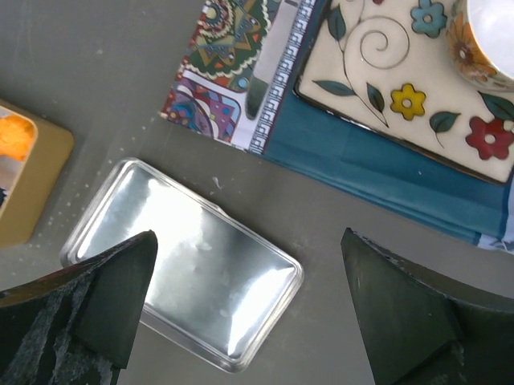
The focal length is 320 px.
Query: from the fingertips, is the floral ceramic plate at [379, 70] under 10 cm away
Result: Nope.
